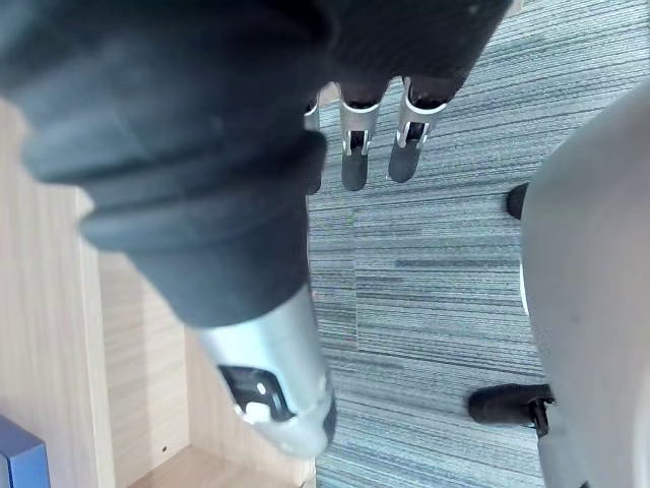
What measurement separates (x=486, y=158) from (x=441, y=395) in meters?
0.457

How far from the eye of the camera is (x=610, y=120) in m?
0.129

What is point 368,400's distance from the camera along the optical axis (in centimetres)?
68.0

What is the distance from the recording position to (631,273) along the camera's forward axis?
109 mm

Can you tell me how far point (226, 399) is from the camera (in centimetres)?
76.6

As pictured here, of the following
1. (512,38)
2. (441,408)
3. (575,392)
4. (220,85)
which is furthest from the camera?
(441,408)

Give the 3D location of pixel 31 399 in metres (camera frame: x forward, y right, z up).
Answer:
(0.394, -0.369, -0.187)

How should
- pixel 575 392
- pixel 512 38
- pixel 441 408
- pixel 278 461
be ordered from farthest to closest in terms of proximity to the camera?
pixel 278 461, pixel 441 408, pixel 512 38, pixel 575 392

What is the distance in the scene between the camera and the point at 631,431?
10.7 centimetres

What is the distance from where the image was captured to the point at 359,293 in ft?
2.214

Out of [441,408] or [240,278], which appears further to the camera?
[441,408]

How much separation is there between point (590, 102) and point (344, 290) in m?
0.529

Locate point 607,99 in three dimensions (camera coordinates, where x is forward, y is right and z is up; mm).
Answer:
(462, 447, 239)

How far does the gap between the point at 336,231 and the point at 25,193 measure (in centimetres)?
51.2

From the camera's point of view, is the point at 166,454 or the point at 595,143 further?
the point at 166,454

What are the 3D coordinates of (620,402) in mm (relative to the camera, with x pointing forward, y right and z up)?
(111, 113, -54)

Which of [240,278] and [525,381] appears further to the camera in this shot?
[525,381]

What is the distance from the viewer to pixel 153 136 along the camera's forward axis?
33 millimetres

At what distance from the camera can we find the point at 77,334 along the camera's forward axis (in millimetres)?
335

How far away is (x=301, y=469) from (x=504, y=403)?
0.457 meters

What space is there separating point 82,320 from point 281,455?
56.6 cm

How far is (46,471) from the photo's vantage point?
15.15 inches

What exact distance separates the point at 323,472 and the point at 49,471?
0.563 meters
